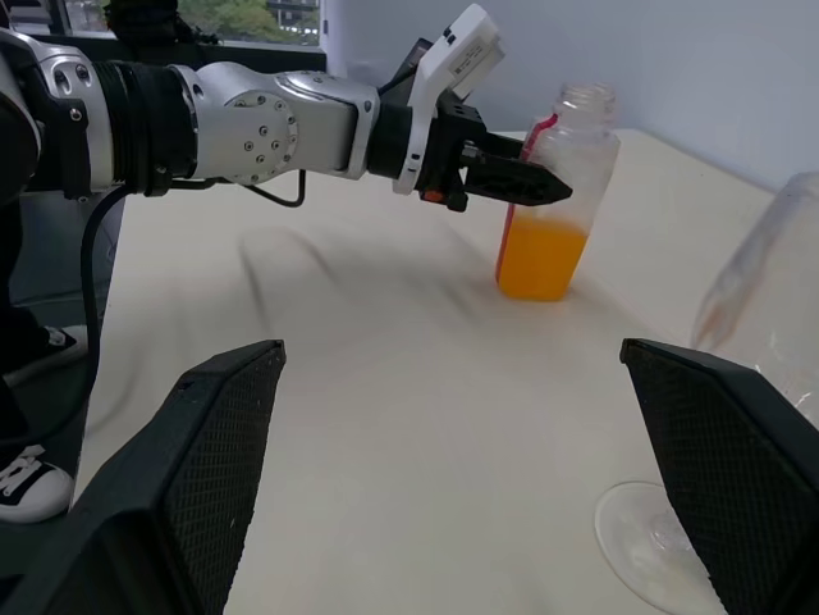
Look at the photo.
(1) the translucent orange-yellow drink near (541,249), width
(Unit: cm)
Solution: 6.1
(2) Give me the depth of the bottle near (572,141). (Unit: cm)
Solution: 32.6
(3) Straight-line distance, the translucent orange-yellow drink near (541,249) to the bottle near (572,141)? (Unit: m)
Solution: 0.080
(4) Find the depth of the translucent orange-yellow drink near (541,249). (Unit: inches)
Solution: 14.7
